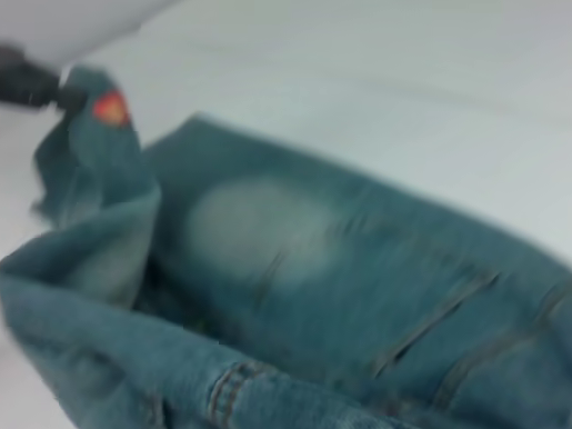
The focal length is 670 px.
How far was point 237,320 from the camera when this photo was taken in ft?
1.380

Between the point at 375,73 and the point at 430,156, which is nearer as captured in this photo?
the point at 430,156

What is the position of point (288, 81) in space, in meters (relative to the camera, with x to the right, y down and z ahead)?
(0.002, -0.138, 0.700)

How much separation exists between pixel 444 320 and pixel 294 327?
0.088 m

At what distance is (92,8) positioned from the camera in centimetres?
90.8

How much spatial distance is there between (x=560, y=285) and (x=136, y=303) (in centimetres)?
26.7

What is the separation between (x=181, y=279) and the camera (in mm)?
470

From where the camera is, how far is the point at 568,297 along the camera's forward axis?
36.2 cm

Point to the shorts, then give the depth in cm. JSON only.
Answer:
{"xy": [301, 276], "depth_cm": 43.5}

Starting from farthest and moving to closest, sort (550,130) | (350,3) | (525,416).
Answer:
(350,3)
(550,130)
(525,416)

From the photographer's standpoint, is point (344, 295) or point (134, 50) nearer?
point (344, 295)

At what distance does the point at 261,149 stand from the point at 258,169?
0.032 m

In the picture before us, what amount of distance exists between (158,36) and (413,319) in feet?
2.237

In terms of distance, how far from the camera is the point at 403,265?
1.374 ft

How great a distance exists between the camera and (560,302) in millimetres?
361

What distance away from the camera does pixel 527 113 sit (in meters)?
0.524

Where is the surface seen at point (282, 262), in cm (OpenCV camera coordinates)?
(-0.2, 3.3, 45.1)

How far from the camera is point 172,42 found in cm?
90.0
